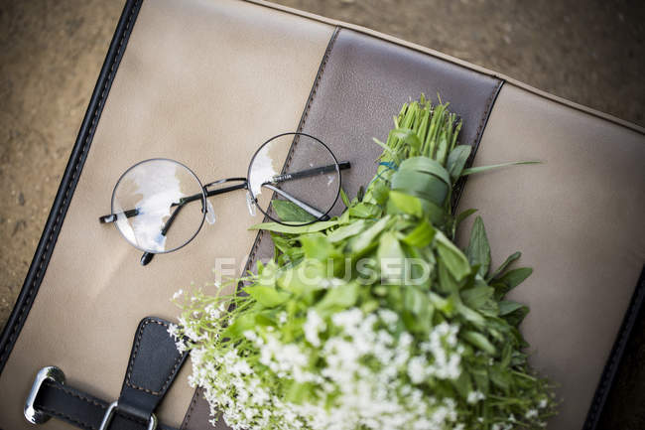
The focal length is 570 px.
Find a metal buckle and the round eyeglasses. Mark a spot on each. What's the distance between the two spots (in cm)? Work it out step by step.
Metal buckle: pixel (36, 389), depth ~ 29.5 cm
Round eyeglasses: pixel (187, 204), depth ~ 30.4 cm
Gap in the image plane ~ 12.4 cm
Depth gap = 30.4 - 29.5 = 0.9 cm
Straight-line distance = sqrt(gap in the image plane**2 + depth gap**2) = sqrt(12.4**2 + 0.9**2) = 12.4 cm
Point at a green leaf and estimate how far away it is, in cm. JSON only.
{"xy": [294, 227], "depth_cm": 28.0}
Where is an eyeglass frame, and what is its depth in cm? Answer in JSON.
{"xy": [231, 189], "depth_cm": 29.9}
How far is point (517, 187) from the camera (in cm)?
28.9
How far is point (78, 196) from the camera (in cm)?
30.8
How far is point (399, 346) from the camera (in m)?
0.210
